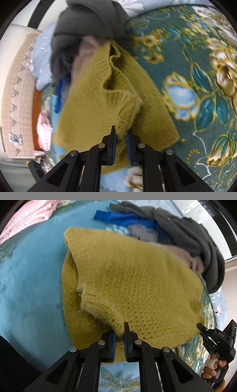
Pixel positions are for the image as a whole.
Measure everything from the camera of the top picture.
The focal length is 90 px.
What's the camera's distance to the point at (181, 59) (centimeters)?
I'd estimate 14.0 centimeters.

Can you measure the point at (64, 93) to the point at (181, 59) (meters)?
About 0.449 meters.

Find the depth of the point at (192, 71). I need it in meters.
Close to 0.127 meters.

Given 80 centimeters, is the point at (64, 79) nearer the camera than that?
Yep.

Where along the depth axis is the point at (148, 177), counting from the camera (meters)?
About 0.042 meters from the camera.

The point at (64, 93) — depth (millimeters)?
About 365 millimeters.

